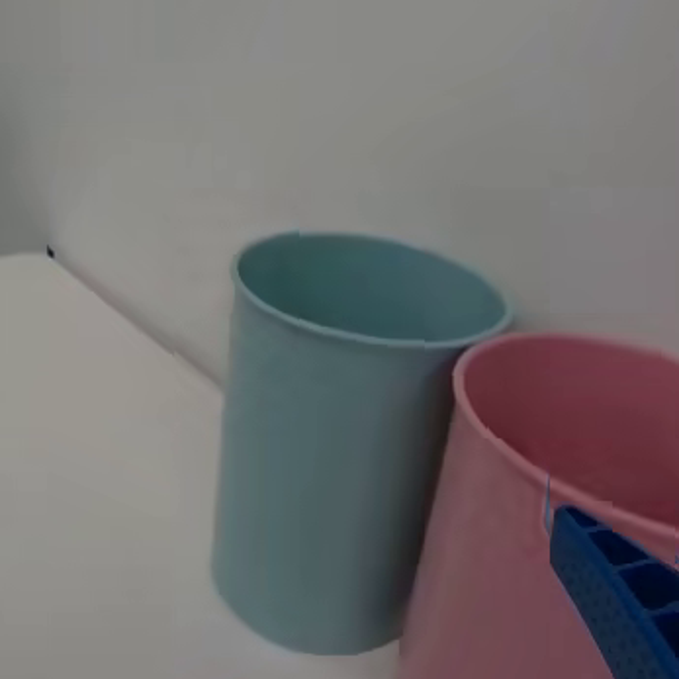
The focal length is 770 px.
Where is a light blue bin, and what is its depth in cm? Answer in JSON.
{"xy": [337, 472], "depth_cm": 41.5}
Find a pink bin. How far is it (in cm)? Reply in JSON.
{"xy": [562, 629], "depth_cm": 30.4}
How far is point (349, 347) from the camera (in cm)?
38.1
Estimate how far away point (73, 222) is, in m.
0.940
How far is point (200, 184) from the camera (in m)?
0.718
